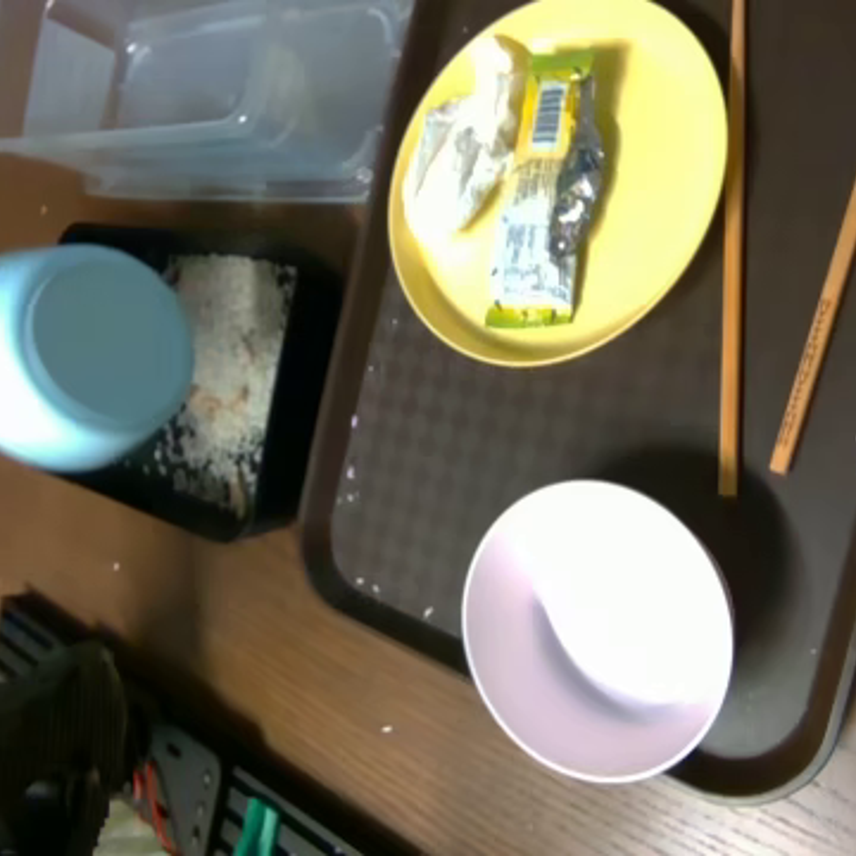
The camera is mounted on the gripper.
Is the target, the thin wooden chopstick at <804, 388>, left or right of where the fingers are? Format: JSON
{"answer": "right"}

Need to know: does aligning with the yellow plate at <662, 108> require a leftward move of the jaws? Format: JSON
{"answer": false}

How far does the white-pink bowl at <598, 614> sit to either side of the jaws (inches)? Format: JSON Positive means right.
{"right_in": 1.9}

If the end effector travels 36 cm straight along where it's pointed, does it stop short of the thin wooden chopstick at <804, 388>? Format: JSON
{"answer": false}

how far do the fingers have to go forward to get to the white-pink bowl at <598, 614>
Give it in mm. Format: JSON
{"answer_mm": 210}

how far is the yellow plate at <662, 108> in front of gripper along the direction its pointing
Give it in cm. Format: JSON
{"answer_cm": 30.9}

